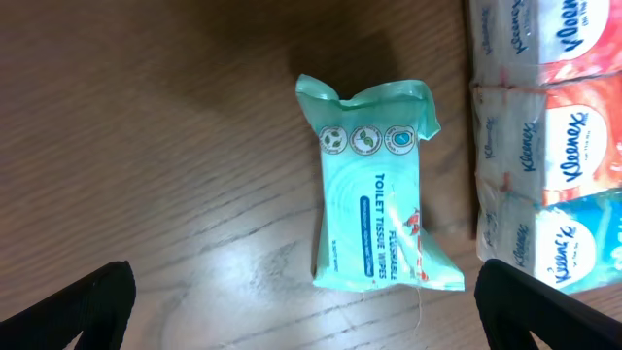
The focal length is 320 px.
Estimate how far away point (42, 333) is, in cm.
6.2
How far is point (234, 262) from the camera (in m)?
0.199
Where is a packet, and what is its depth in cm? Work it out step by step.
Position in the image: (379, 253)
Edge pixels: (371, 87), (389, 285)
Size in pixels = √((389 − 371)² + (285 − 87)²) = 199 px
Real size ≈ 10.3 cm
Depth = focal length × real size ÷ size in pixels = 320 × 10.3 ÷ 199 = 16.6 cm
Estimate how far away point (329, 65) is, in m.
0.178
